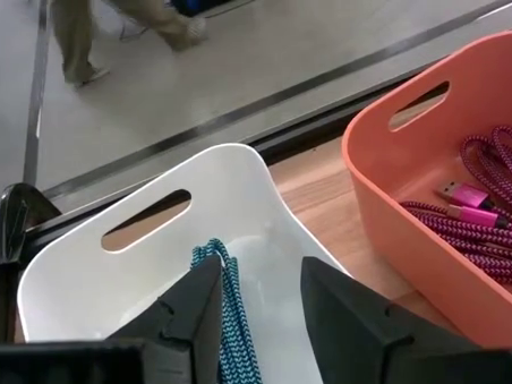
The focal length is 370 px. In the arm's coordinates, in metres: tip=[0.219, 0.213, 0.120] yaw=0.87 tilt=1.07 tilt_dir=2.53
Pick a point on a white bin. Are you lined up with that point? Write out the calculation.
White bin: pixel (150, 261)
Spot straight below the gripper: (288, 380)
Gap right in the picture ≈ -0.074 m
Gap up in the picture ≈ 0.063 m
Picture right, in the arm's axes = (cos(yaw), sin(yaw)) = (cos(0.87), sin(0.87)) = (0.645, 0.764)
Picture up, in the arm's axes = (-sin(yaw), cos(yaw)) = (-0.764, 0.645)
Move = gap right × picture right + gap up × picture up = -0.074 × (0.645, 0.764) + 0.063 × (-0.764, 0.645) = (-0.096, -0.016) m
Goal = tip + move = (0.219, 0.213) + (-0.096, -0.016) = (0.123, 0.197) m
Distance to move = √((-0.096)² + (-0.016)²) = 0.097 m
Lined up (within 0.02 m)? 0.097 ≥ 0.02, so no
